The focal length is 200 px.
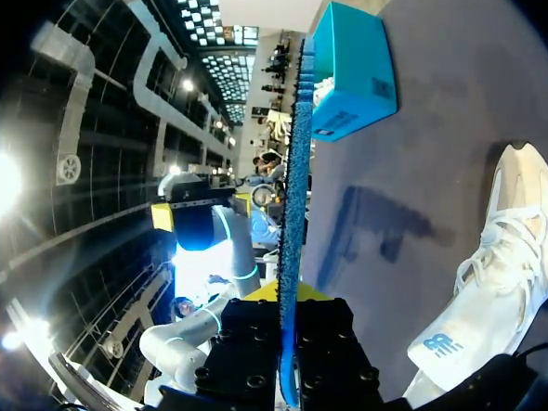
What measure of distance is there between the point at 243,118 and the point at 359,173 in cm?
806.7

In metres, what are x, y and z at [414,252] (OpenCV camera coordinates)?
(0.228, 0.077, 0.251)

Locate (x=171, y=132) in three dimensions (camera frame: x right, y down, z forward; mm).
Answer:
(-3731, -2630, 5998)

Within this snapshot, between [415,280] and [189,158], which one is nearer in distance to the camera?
[415,280]

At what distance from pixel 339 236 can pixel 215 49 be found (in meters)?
8.60

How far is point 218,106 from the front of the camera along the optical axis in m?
7.80

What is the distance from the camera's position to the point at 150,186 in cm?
540.7

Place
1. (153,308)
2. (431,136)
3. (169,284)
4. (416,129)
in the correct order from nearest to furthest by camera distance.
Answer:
(431,136) → (416,129) → (153,308) → (169,284)

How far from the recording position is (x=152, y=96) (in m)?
4.41

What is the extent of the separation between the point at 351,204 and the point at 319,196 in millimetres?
294

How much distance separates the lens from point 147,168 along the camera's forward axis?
5.14 metres

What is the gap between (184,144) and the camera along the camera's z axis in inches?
276.48

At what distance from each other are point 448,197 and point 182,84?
809.3 cm

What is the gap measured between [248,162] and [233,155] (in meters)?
1.16

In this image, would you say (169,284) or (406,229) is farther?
(169,284)

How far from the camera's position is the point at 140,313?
4435mm

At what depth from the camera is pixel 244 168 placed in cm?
744.3

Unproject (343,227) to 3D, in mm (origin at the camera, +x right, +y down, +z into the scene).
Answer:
(201, 65, 543)

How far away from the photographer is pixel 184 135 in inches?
268.11

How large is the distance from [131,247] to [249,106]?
6.58 metres

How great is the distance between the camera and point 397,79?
274 millimetres

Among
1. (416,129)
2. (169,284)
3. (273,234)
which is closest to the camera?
(416,129)

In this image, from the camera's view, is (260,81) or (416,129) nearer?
(416,129)
